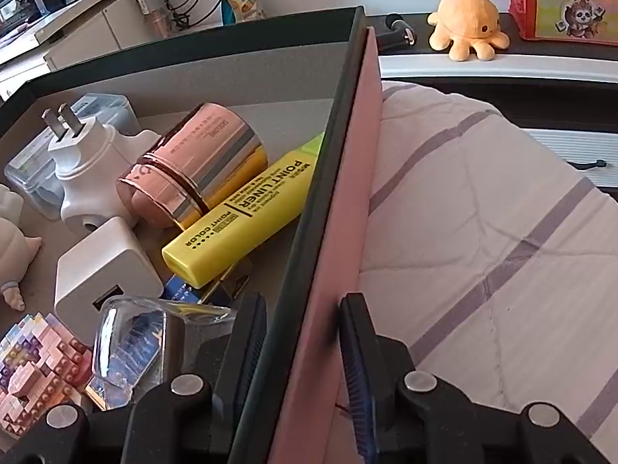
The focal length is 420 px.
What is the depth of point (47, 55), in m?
0.84
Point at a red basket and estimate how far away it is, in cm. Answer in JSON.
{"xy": [551, 12], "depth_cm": 78.2}
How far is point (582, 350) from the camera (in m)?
0.10
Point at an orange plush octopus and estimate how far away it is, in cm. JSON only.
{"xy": [466, 21], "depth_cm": 80.2}
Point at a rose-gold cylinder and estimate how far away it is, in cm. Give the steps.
Position in the image: (212, 152)
Edge pixels: (133, 211), (248, 125)
Size in the image = √((248 − 133)² + (211 − 125)²) = 144 px
Actual size ≈ 5.9 cm
Depth = focal length × actual size ÷ size in the image = 420 × 5.9 ÷ 144 = 17.2 cm
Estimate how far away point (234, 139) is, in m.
0.17
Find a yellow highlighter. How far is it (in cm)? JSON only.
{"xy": [268, 203], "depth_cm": 15.1}
